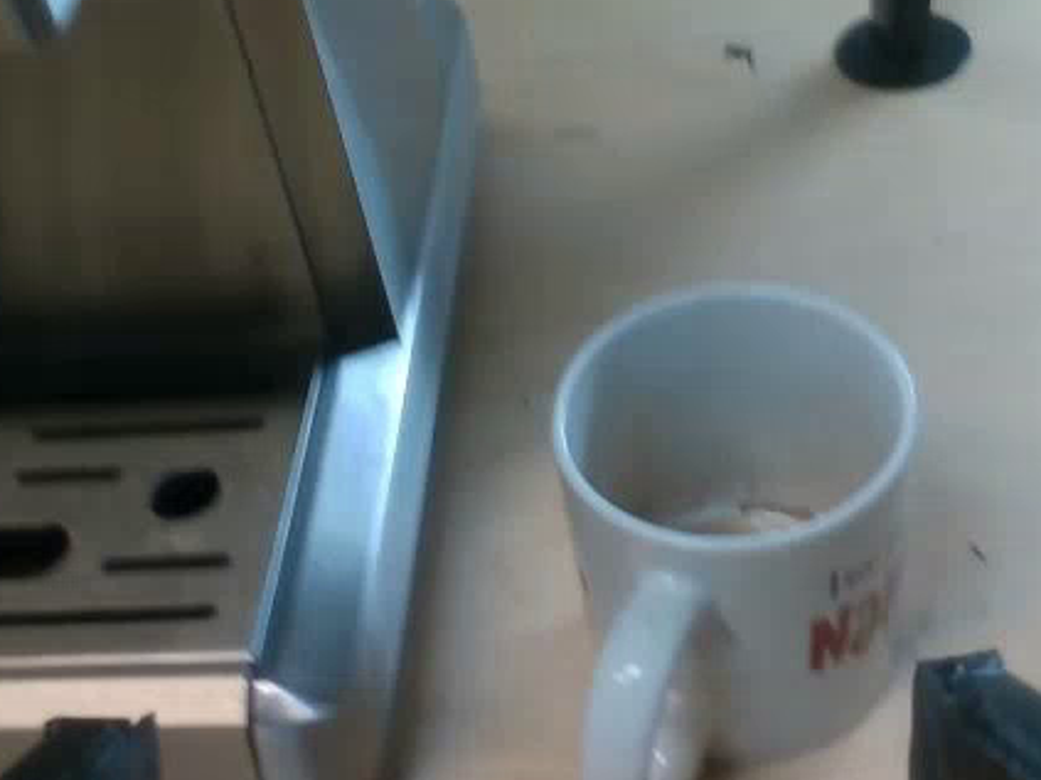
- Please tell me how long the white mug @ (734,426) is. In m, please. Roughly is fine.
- ~0.12 m.
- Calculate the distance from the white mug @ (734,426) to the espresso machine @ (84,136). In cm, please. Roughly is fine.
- ~18 cm.
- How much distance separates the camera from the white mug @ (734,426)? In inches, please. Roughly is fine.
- ~15 in.
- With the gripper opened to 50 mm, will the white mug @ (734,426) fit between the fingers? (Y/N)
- N.
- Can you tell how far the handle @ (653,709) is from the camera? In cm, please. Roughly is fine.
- ~31 cm.
